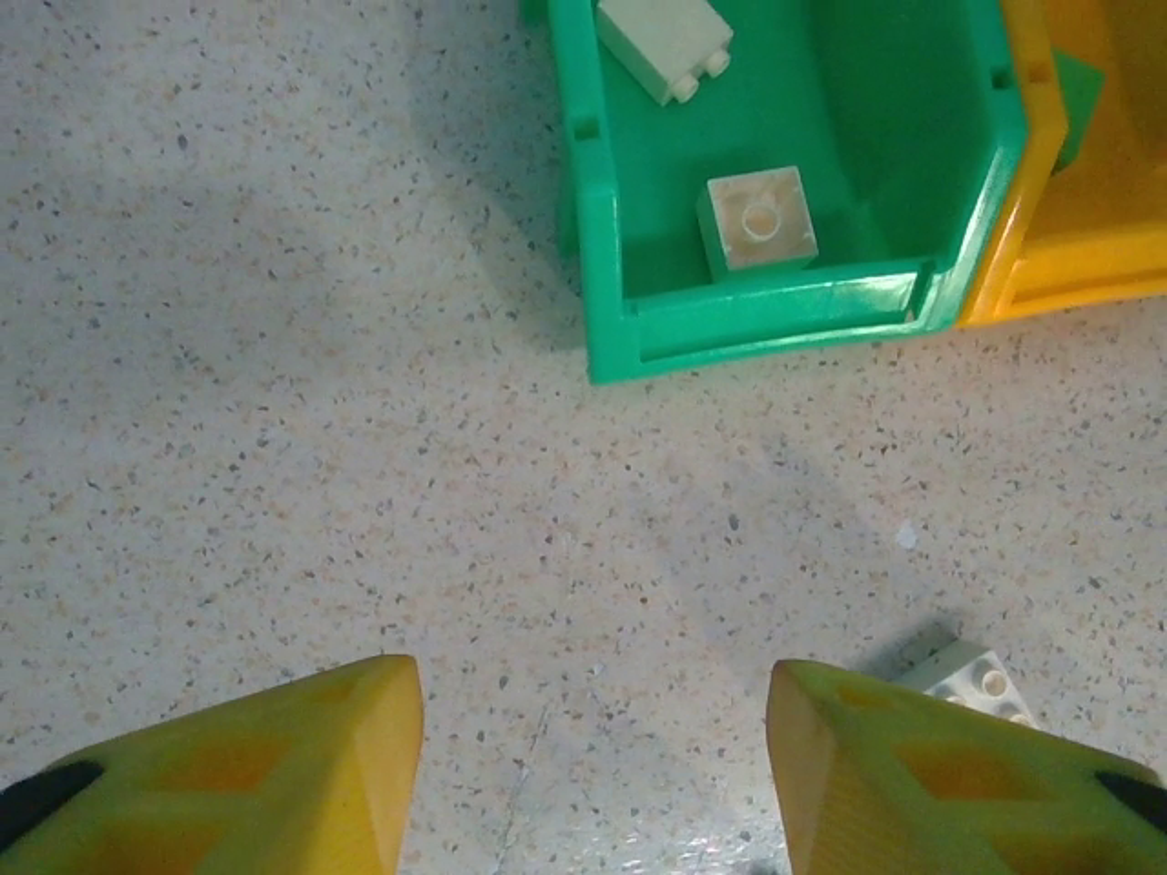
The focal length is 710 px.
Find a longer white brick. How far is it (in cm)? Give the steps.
Pixel: (664, 41)
Edges: (611, 52), (728, 52)
Size in pixels = 728 − 611 = 117 px
Physical size ≈ 4.2 cm
Distance from the camera = focal length × physical size / size in pixels = 710 × 4.2 / 117 = 25.5 cm
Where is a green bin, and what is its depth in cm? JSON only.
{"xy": [766, 325], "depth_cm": 22.0}
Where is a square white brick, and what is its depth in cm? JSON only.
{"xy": [757, 219], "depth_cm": 23.4}
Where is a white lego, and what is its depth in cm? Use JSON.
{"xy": [972, 673], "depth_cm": 23.0}
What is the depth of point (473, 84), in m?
0.257
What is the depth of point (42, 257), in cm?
23.7
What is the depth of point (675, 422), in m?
0.250
